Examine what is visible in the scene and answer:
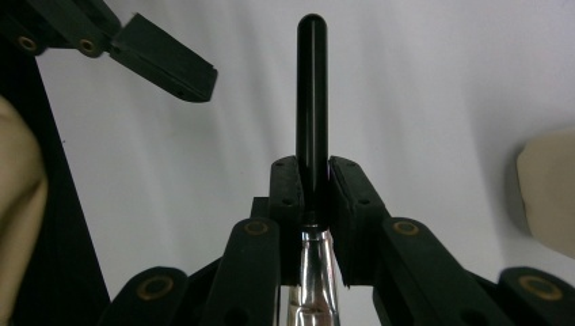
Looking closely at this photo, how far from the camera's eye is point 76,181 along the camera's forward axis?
0.196 metres

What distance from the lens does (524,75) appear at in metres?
0.205

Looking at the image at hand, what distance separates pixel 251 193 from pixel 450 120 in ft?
0.483

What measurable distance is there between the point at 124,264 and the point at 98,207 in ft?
0.139

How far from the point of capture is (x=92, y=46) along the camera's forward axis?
4.22 inches

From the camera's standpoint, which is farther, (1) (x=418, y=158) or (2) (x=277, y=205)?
(1) (x=418, y=158)

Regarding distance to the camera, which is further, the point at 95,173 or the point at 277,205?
the point at 95,173

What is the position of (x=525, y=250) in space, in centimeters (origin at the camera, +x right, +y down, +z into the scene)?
(17.1, 6.3, 21.0)

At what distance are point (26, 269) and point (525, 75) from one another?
438 millimetres

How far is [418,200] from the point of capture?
20.6cm

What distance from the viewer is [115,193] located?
7.78 inches

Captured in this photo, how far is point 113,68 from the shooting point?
19.4 centimetres

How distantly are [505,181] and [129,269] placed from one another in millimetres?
269

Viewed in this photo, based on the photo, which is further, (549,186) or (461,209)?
(461,209)

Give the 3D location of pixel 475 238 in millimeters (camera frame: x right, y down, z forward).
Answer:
(134, 54, 208)

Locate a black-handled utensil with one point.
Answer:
[312, 102]

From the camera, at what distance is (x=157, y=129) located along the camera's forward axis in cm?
19.7

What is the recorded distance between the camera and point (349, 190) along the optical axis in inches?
3.08
